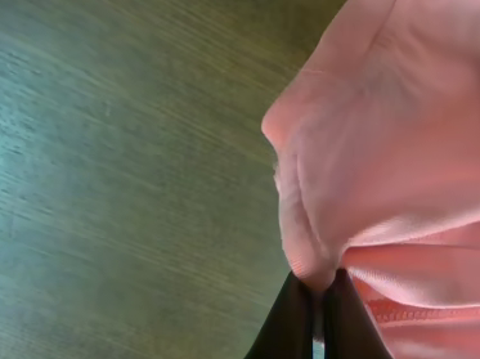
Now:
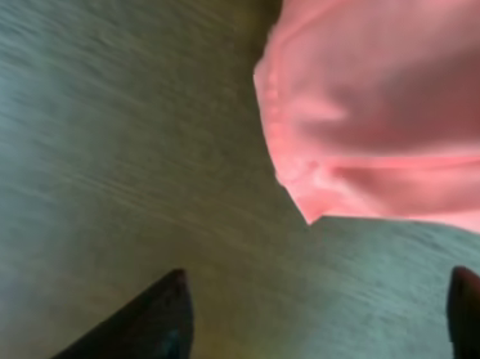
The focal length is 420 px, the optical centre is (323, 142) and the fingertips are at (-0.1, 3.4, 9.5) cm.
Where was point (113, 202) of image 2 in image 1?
[135, 258]
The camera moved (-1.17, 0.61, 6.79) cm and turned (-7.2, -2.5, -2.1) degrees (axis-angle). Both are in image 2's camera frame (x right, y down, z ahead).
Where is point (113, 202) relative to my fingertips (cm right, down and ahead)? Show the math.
Match in image 1: (135, 258)
Lens distortion: small
Corrected for the turn = (135, 258) rotated by (7.2, 2.5, 2.1) degrees = (158, 195)
Disparity in x = 158 - 113 = 45 px
Pixels from centre = 158 - 323 = -165 px
Depth = (focal length × move right - pixels from centre × move ahead) / disparity = (420 × (-1.17) - (-165) × 6.79) / 45 = (-491.4 - (-1120.35)) / 45 = 628.95 / 45 = 14.0 cm
Right of the camera = (x - centre x) × depth / focal length = (113 - 323) × 14.0 / 420 = -7.0 cm
Down from the camera = (y - centre y) × depth / focal length = (202 - 142) × 14.0 / 420 = 2.0 cm
From the fingertips = (right, down, depth) - fingertips = (-7.0, 2.0, 14.0) - (-0.1, 3.4, 9.5) = (-6.9, -1.4, 4.5) cm
Would the fingertips close on that exact spot? no
